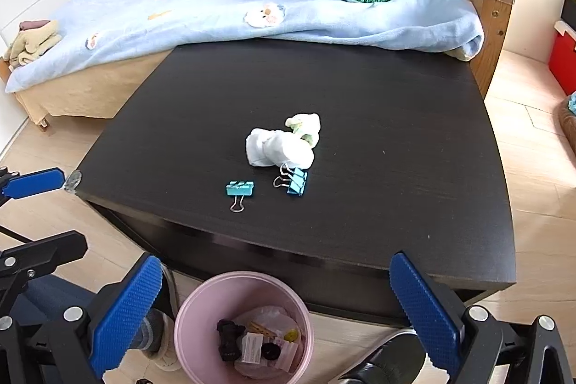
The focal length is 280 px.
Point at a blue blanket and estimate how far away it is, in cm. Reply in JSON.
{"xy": [142, 14], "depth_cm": 65.7}
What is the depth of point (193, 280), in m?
0.640
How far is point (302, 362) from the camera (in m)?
0.324
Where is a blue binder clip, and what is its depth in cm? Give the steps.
Location: (236, 188)
Edges: (240, 181), (240, 211)
Size in pixels = 211 - 181 = 30 px
Physical size ≈ 3.2 cm
Distance = focal length · physical size / size in pixels = 280 · 3.2 / 30 = 29.9 cm
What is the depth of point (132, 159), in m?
0.360
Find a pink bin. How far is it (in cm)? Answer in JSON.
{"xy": [226, 296], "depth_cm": 46.8}
